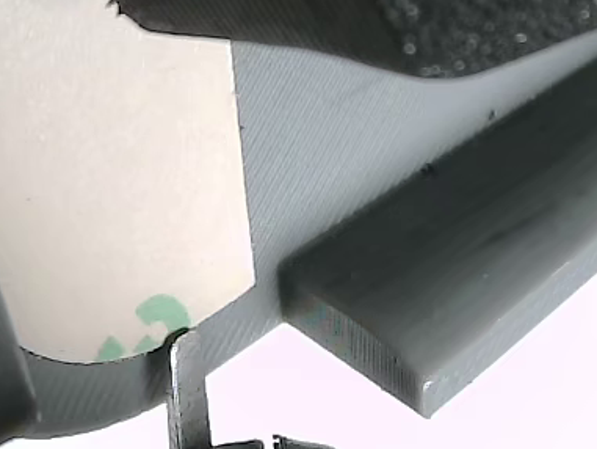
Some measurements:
Query: Of the two, the surface at 561,142 and the surface at 166,313, which one is farther back?
Result: surface at 561,142
Query: Which would the camera see as farther away: the surface at 557,16 or the surface at 390,242?
Result: surface at 390,242
Query: What's the distance to the surface at 257,212 from the camera position? I need it in millimeters. A rough figure will do. Leave out the unit.
Result: 110
Query: Estimate the distance that separates the surface at 390,242 and the surface at 166,313. I need it in millimeters. A rough figure will do. Leave out the unit.
Result: 28
